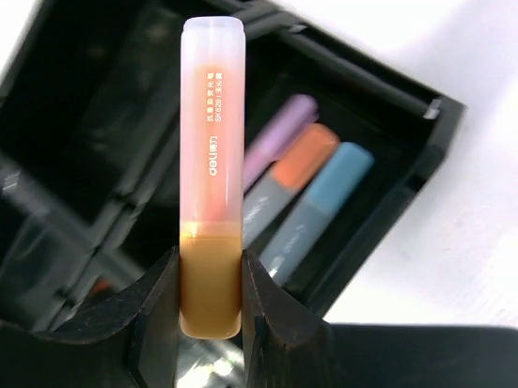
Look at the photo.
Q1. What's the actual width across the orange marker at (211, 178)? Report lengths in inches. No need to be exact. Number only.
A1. 1

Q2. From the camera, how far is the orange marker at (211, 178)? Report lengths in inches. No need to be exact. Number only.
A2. 5

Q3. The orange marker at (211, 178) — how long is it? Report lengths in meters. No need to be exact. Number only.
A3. 0.12

